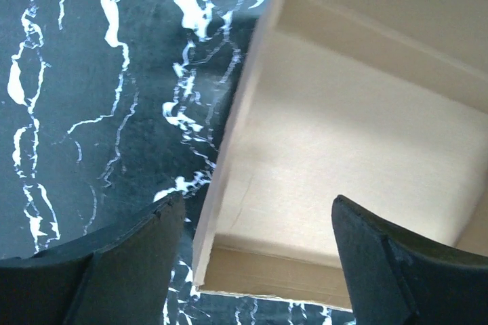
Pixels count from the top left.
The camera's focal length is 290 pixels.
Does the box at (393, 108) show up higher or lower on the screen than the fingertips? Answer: higher
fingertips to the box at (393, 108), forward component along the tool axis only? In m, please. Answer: 0.116
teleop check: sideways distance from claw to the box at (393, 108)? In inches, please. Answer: right by 4.5
